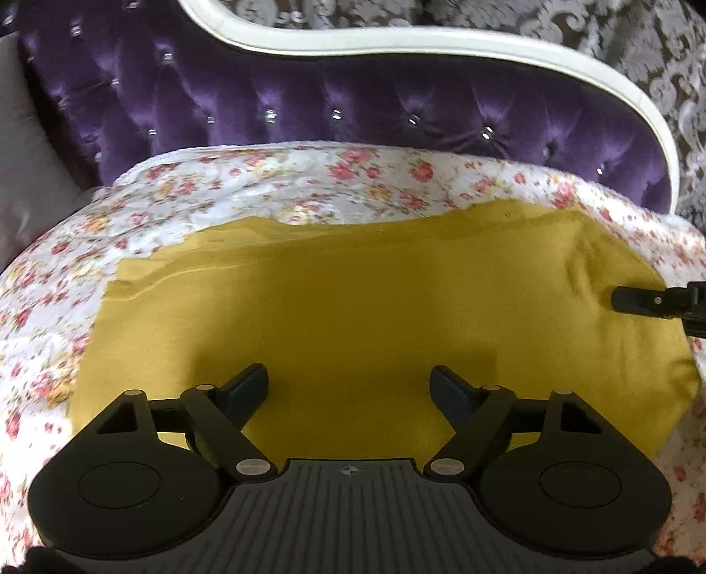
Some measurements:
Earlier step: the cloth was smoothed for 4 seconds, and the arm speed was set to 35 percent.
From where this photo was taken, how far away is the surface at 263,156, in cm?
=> ~35.0 centimeters
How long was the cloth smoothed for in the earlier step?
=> The cloth was smoothed for 4 seconds.
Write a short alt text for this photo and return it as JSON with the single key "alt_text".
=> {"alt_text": "A mustard cloth spread on a bed with floral bedding, with black gripper parts in the foreground."}
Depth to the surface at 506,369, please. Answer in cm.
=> ~17.3 centimeters
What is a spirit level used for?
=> A spirit level is used to check whether a surface is perfectly horizontal or vertical.
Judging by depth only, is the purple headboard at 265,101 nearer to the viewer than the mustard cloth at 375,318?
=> no
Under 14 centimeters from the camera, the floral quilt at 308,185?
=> no
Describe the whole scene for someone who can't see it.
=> A mustard-coloured cloth lies spread out over flower-patterned bedding, in front of a tufted purple headboard with a pale frame. A grey pillow is at the left edge, and a patterned grey surface shows behind the headboard. Black gripper parts reach in at the bottom, and another dark mechanical part pokes in from the right.
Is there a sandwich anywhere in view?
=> No, there isn't one.
